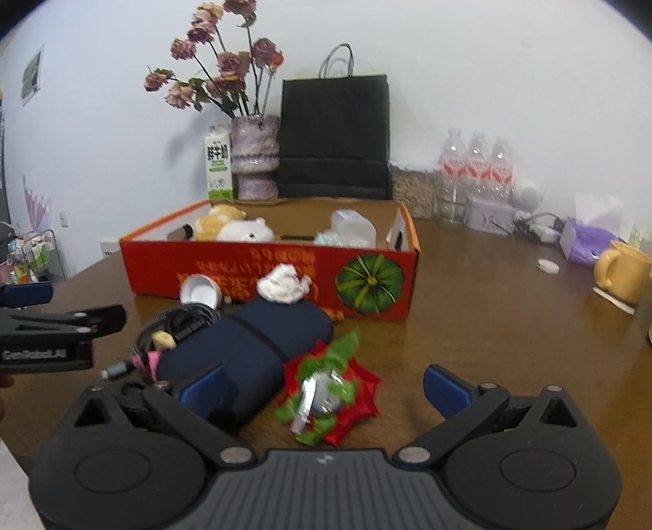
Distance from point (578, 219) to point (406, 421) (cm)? about 58cm
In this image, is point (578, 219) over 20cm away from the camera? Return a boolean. true
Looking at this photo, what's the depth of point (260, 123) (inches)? about 25in
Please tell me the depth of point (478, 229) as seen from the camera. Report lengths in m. about 0.60m
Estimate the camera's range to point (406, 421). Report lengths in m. about 0.18m
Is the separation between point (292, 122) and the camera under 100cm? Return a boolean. true
